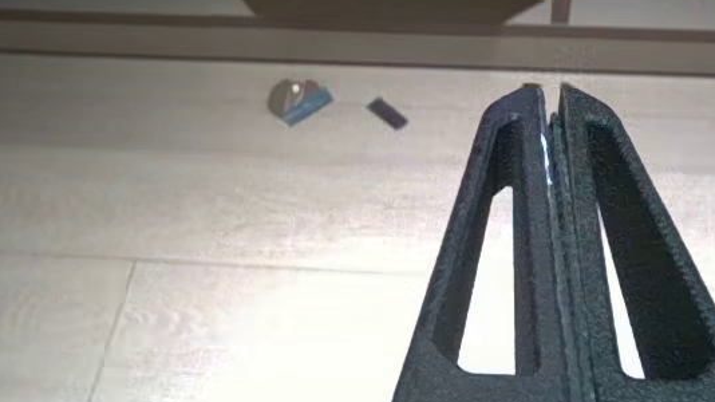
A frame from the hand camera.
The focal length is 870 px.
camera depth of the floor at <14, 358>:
830 mm
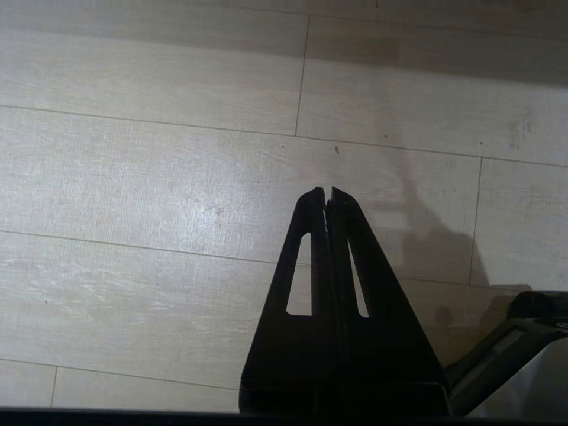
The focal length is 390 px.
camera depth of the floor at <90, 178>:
606 mm
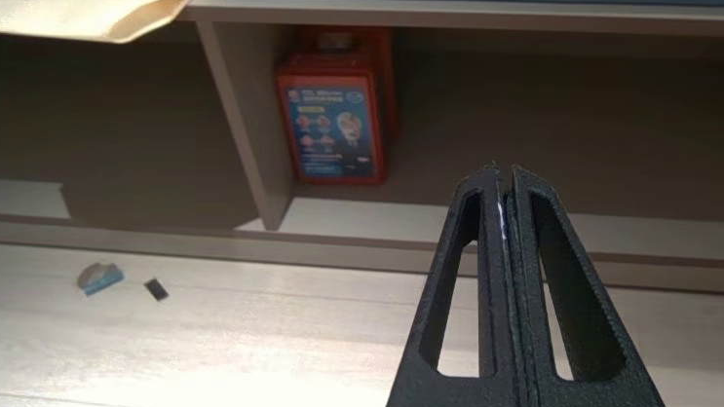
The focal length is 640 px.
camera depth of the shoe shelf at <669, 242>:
824 mm
